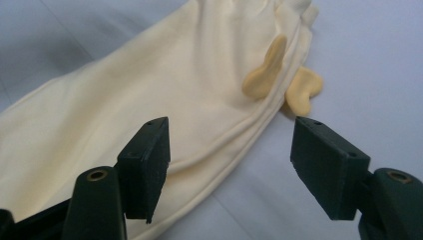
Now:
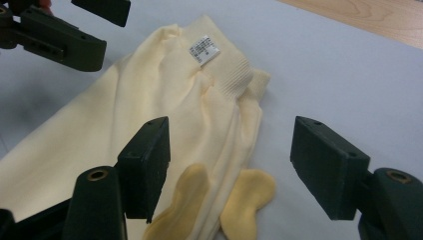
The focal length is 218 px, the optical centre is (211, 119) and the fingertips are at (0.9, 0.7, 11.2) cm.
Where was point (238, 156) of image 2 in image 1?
[299, 55]
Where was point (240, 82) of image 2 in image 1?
[303, 4]
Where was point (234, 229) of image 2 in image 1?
[296, 101]
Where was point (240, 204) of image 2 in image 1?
[300, 87]
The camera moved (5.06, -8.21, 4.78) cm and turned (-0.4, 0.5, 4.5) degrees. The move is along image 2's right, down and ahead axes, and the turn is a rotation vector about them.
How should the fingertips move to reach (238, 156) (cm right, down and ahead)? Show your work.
Same point in image 1: (299, 55)
Lens distortion: small
With the camera's turn undone = (299, 55) rotated by (0.4, -0.5, -4.5) degrees = (292, 47)
Shift in y = 47 - 156 = -109 px
Pixels from centre = 47 - 119 = -72 px
Depth = (focal length · move down - pixels from centre · move ahead) / shift = (218 · (-8.21) - (-72) · 4.78) / (-109) = (-1789.78 - (-344.16)) / (-109) = -1445.62 / (-109) = 13.3 cm
Right of the camera = (x - centre x) · depth / focal length = (238 - 211) · 13.3 / 218 = 1.6 cm
Down from the camera = (y - centre y) · depth / focal length = (156 - 119) · 13.3 / 218 = 2.3 cm
From the fingertips = (right, down, depth) - fingertips = (1.6, 2.3, 13.3) - (0.9, 0.7, 11.2) = (0.7, 1.6, 2.1) cm
Between the fingers? no
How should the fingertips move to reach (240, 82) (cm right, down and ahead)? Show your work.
Same point in image 1: (303, 4)
Lens distortion: small
With the camera's turn undone = (303, 4) rotated by (0.4, -0.5, -4.5) degrees = (292, -4)
Shift in y = -4 - 82 = -86 px
Pixels from centre = -4 - 119 = -123 px
Depth = (focal length · move down - pixels from centre · move ahead) / shift = (218 · (-8.21) - (-123) · 4.78) / (-86) = (-1789.78 - (-587.94)) / (-86) = -1201.84 / (-86) = 14.0 cm
Right of the camera = (x - centre x) · depth / focal length = (240 - 211) · 14.0 / 218 = 1.9 cm
Down from the camera = (y - centre y) · depth / focal length = (82 - 119) · 14.0 / 218 = -2.4 cm
From the fingertips = (right, down, depth) - fingertips = (1.9, -2.4, 14.0) - (0.9, 0.7, 11.2) = (1.0, -3.1, 2.8) cm
Between the fingers? no
